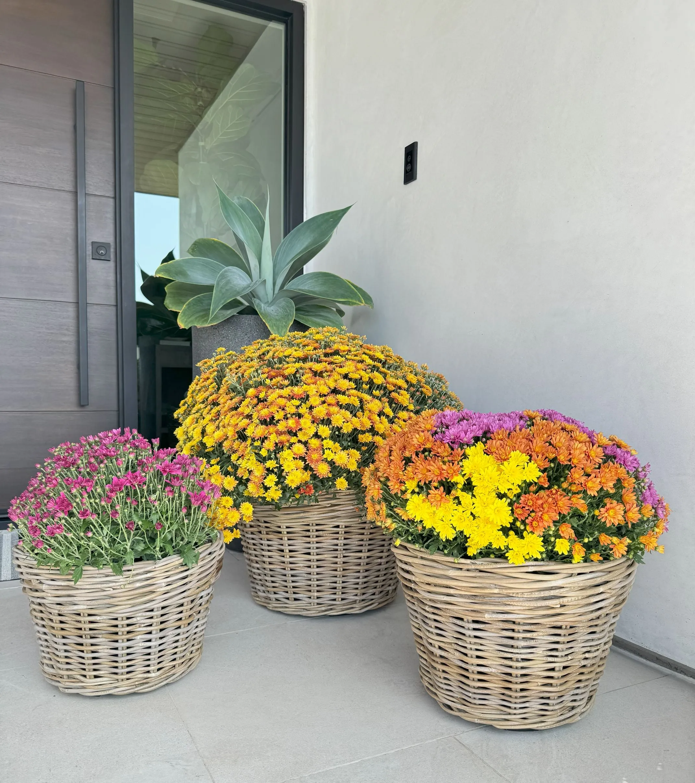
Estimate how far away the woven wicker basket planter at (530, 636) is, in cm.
90.7
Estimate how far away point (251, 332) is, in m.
1.977
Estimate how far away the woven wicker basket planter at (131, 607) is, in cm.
100.7
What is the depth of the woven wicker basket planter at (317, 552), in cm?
136.1
